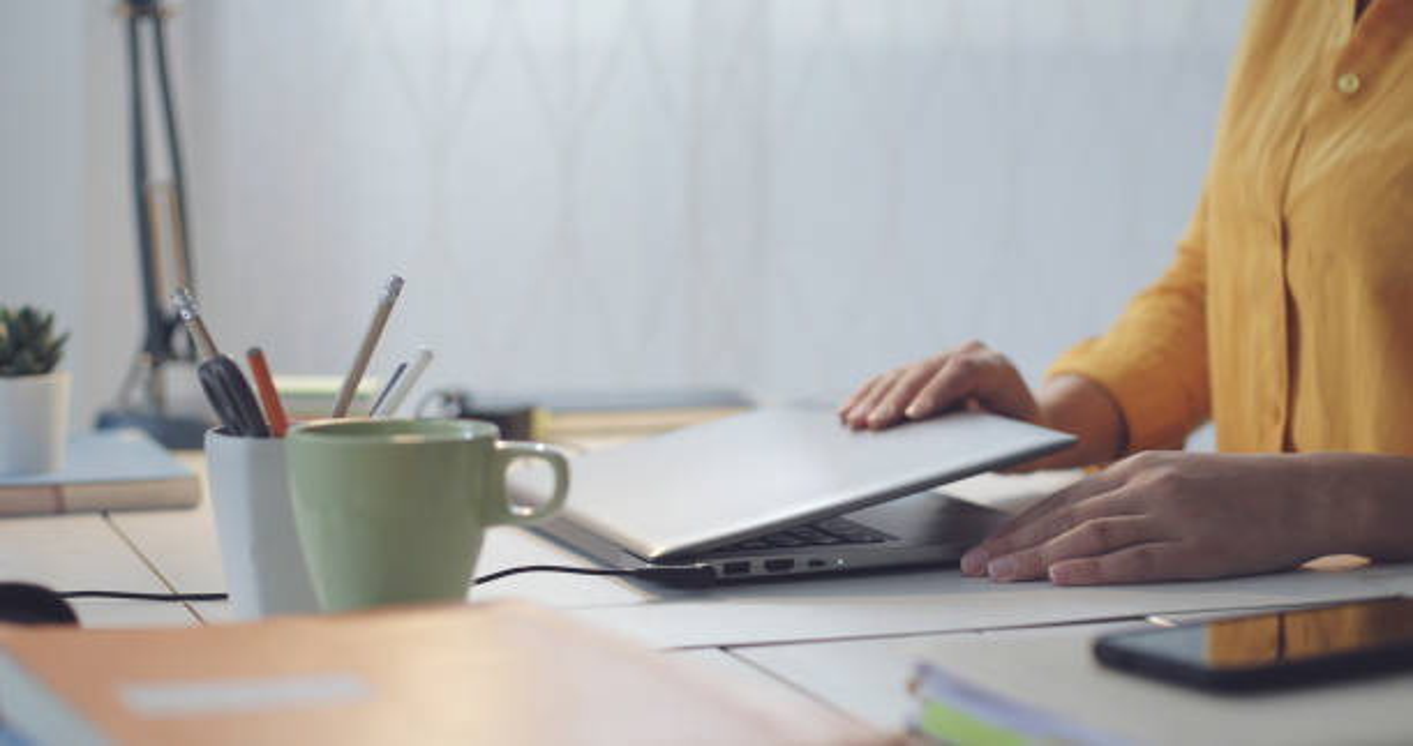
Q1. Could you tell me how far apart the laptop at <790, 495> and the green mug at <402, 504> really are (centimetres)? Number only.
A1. 29.6

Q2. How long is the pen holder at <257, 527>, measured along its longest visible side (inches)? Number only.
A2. 3.5

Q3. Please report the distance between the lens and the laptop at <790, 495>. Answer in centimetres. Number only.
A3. 120.9

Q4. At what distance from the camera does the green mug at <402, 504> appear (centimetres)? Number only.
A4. 97.1

